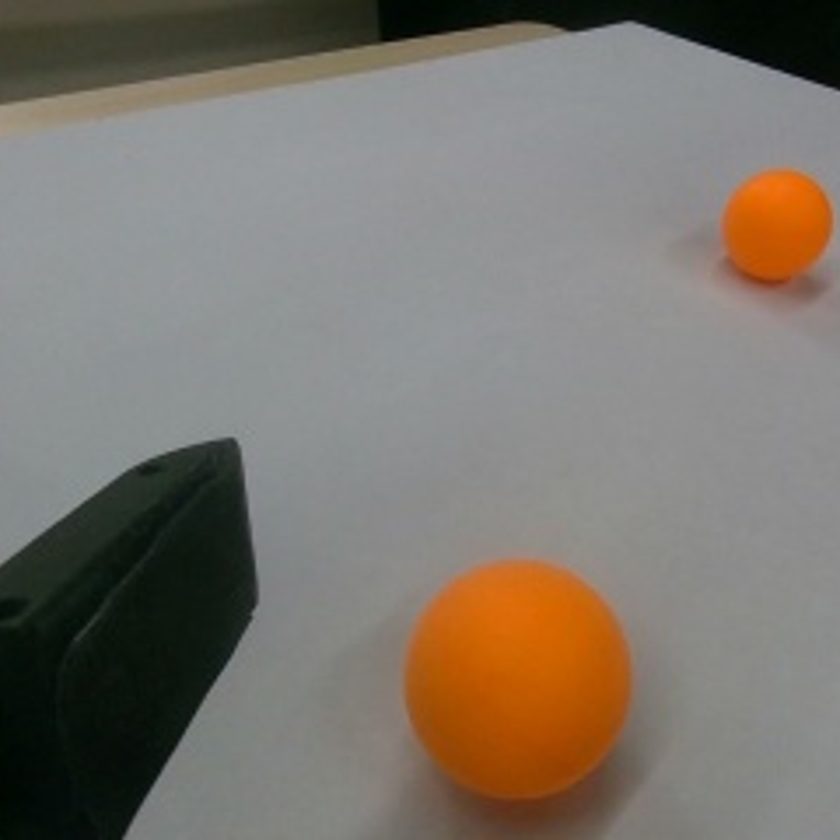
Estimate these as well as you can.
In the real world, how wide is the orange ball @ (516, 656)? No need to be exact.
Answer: About 0.04 m
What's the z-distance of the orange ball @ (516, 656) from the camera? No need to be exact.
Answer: About 0.12 m
